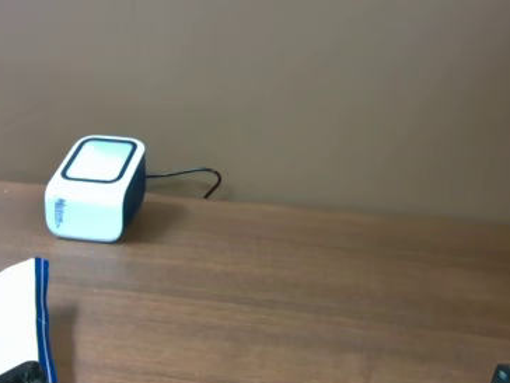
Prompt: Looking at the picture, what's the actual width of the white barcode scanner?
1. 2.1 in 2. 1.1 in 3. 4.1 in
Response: 3.

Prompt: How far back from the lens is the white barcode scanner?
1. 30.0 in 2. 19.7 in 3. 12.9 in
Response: 2.

